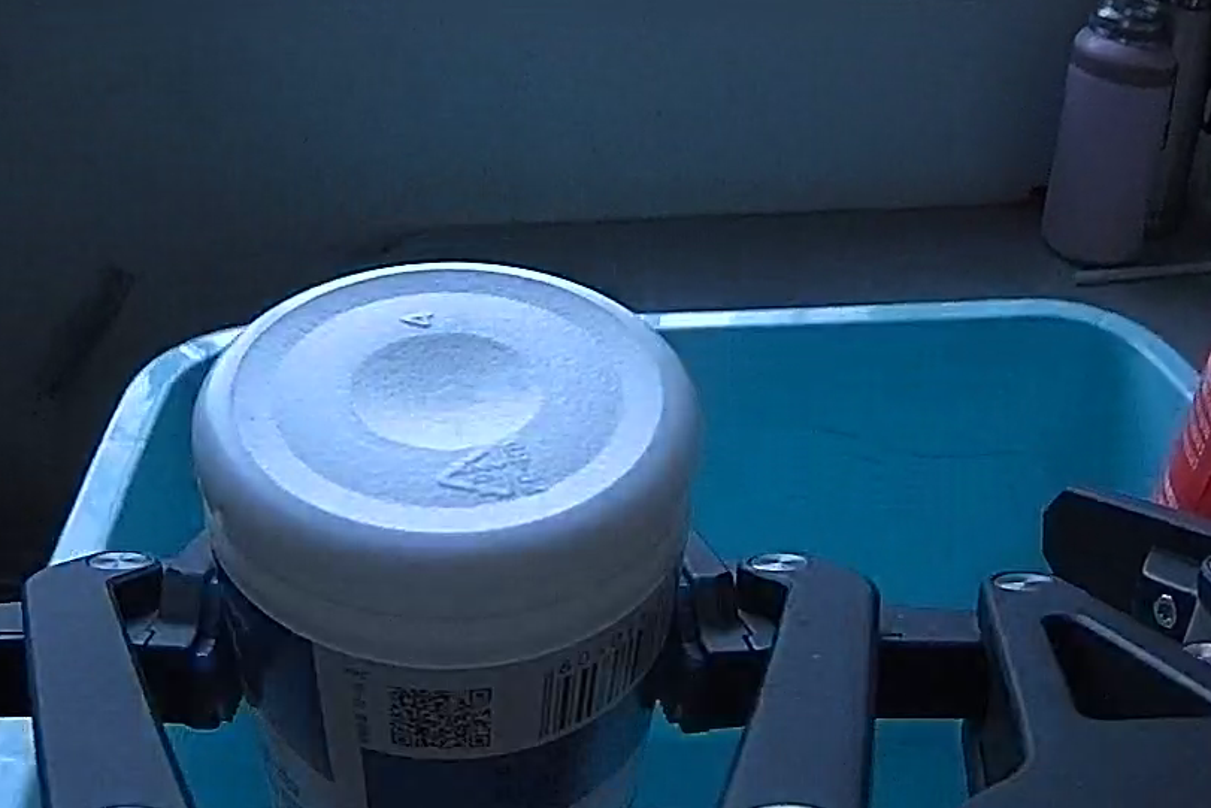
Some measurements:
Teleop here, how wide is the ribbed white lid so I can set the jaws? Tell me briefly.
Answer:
That'd be about 4.3 cm.
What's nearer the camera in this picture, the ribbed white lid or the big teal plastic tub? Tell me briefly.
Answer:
The ribbed white lid is in front.
